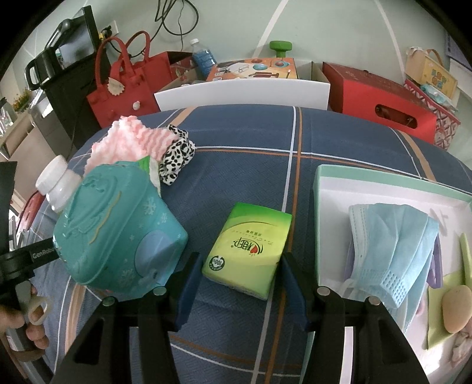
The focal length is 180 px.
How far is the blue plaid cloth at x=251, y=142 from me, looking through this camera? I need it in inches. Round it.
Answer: Estimated at 9 in.
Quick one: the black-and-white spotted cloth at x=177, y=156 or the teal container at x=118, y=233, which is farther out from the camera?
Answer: My answer is the black-and-white spotted cloth.
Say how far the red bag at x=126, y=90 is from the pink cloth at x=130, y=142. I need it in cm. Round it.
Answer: Looks like 36 cm.
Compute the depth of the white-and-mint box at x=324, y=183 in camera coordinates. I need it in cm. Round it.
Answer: Somewhere near 15 cm.
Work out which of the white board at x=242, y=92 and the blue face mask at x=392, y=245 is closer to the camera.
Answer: Looks like the blue face mask.
